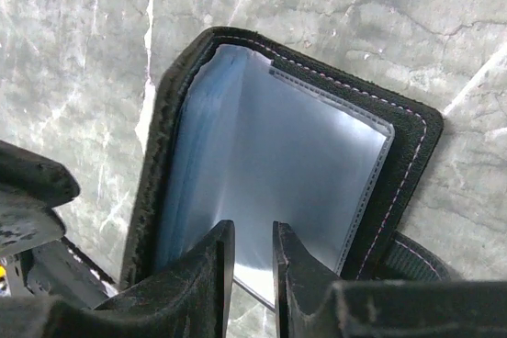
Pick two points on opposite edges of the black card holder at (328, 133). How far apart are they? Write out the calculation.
Real size ≈ 8.4 cm
Edges: (146, 151), (407, 203)
Size in pixels = sqrt((407 - 146)^2 + (203 - 151)^2) = 266 px
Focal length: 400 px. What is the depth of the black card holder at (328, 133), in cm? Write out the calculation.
Distance = focal length * real size / size in pixels = 400 * 8.4 / 266 = 12.6 cm
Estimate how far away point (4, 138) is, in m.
0.299
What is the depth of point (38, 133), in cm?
26.3
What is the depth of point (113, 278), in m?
0.258
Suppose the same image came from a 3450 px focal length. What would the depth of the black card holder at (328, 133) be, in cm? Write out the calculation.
Distance = focal length * real size / size in pixels = 3450 * 8.4 / 266 = 108.9 cm
